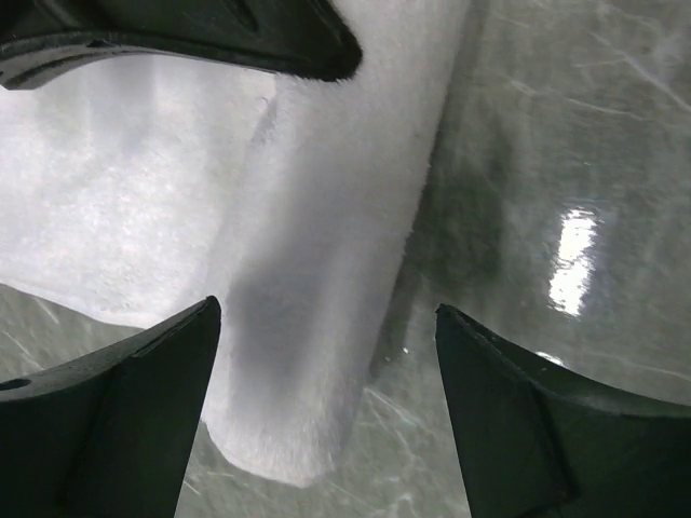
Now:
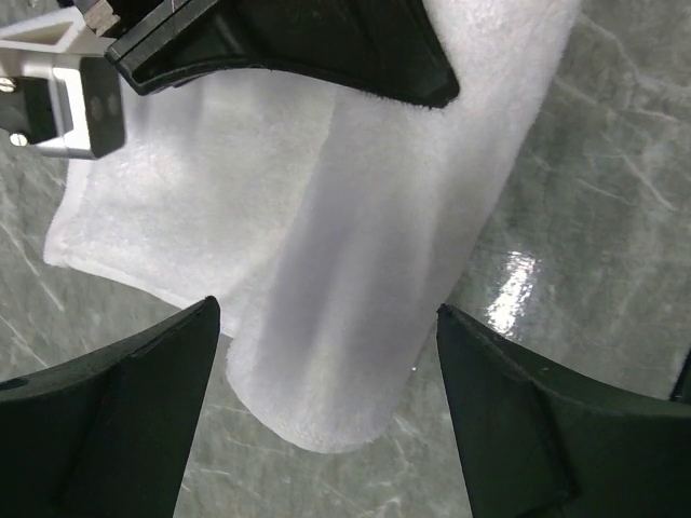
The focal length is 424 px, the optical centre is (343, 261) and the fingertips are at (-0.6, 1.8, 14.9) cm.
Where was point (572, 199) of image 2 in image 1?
[566, 125]
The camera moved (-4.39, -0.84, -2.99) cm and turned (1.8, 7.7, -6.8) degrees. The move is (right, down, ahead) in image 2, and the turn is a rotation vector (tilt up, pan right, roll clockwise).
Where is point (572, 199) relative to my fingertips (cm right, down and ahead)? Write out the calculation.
Same point in image 1: (566, 125)
Lens distortion: small
Corrected for the turn = (566, 125) rotated by (-1.8, -7.7, 6.8) degrees = (509, 169)
Shift in x = 509 - 572 = -63 px
Pixels from centre = 509 - 343 = 166 px
Depth = (focal length · move right - pixels from centre · move ahead) / shift = (424 · (-4.39) - 166 · (-2.99)) / (-63) = (-1861.36 - (-496.34)) / (-63) = -1365.02 / (-63) = 21.7 cm
Right of the camera = (x - centre x) · depth / focal length = (572 - 343) · 21.7 / 424 = 11.7 cm
Down from the camera = (y - centre y) · depth / focal length = (199 - 261) · 21.7 / 424 = -3.2 cm
From the fingertips = (right, down, depth) - fingertips = (11.7, -3.2, 21.7) - (-0.6, 1.8, 14.9) = (12.3, -5.0, 6.8) cm
Between the fingers? no
